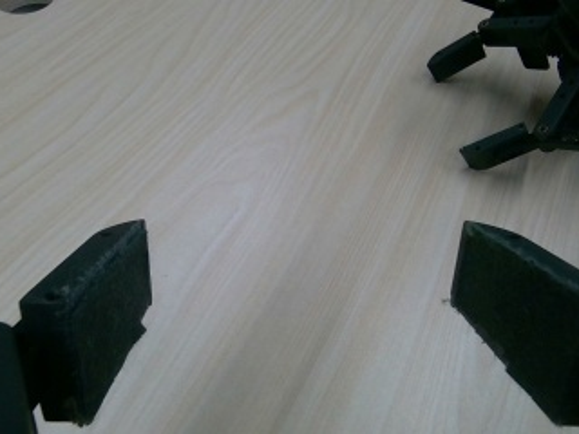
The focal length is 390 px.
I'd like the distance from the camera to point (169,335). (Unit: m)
I'd say 0.196 m.
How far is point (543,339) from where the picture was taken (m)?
Close to 0.074 m.
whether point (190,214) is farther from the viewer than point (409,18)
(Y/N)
N.
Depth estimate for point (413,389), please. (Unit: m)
That's 0.198 m.
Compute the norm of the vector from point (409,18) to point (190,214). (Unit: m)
Best guess: 0.301 m.
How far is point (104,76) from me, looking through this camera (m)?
0.294 m or so.
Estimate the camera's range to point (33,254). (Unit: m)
0.210 m, roughly.
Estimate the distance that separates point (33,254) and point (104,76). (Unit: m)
~0.155 m
